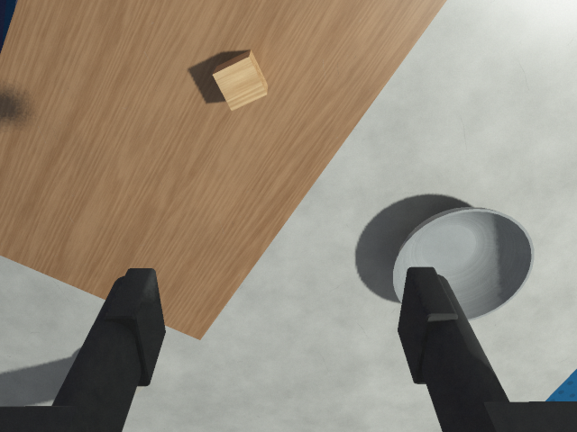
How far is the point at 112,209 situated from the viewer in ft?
1.647

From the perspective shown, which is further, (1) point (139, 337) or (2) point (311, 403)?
(2) point (311, 403)

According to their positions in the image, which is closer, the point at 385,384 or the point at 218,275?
the point at 218,275

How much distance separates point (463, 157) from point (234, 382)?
1.378 ft

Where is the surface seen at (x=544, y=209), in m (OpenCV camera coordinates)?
(0.287, -0.008, 0.517)

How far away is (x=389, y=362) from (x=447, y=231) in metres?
0.214

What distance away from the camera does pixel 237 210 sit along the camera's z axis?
50.7cm

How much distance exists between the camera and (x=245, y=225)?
20.33 inches

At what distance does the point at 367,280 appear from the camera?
560 millimetres

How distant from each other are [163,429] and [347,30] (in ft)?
1.985

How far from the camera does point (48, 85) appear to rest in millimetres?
436

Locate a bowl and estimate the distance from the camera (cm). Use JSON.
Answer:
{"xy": [471, 256], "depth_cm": 54.2}

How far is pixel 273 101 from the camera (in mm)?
449

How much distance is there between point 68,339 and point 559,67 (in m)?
0.640

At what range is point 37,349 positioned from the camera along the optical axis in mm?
601

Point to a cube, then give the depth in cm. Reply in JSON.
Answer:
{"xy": [241, 80], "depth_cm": 40.3}

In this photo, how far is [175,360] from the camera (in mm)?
617

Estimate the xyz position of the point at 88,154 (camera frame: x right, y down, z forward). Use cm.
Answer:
(-20.4, -6.3, 47.1)
